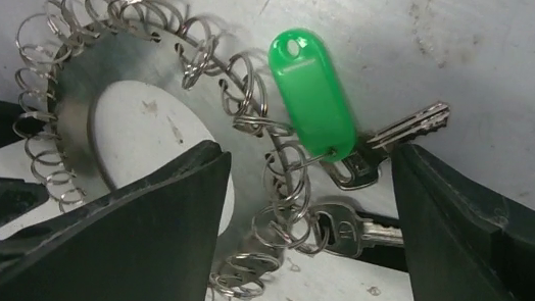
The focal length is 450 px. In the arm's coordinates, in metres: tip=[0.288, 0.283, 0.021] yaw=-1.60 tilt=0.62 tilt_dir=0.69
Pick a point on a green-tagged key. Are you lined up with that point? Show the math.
Green-tagged key: pixel (301, 67)
Where the gripper would land, going straight down: (318, 139)
Offset right in the picture ≈ -0.007 m
Offset up in the picture ≈ 0.026 m
Picture right, in the arm's axes = (cos(yaw), sin(yaw)) = (cos(-1.60), sin(-1.60)) = (-0.029, -1.000)
Picture up, in the arm's axes = (-sin(yaw), cos(yaw)) = (1.000, -0.029)
Move = offset right × picture right + offset up × picture up = -0.007 × (-0.029, -1.000) + 0.026 × (1.000, -0.029) = (0.026, 0.006) m
Target = tip + move = (0.288, 0.283) + (0.026, 0.006) = (0.314, 0.289) m
Distance to move = √(0.026² + 0.006²) = 0.027 m
Lined up (within 0.02 m)? 0.027 ≥ 0.02, so no
